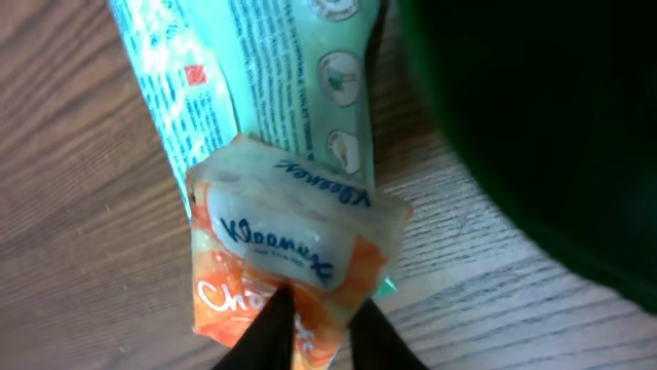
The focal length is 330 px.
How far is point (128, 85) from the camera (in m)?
0.13
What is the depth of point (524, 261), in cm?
11.6
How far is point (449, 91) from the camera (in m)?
0.10
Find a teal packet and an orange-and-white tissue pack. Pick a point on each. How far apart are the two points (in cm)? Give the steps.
Teal packet: at (249, 65), depth ≈ 8.6 cm
Orange-and-white tissue pack: at (295, 227), depth ≈ 8.4 cm
Difference in the image plane ≈ 4.3 cm
Depth difference = 8.6 - 8.4 = 0.2 cm
Distance = sqrt(difference in the image plane^2 + depth difference^2) = sqrt(4.3^2 + 0.2^2) = 4.3 cm
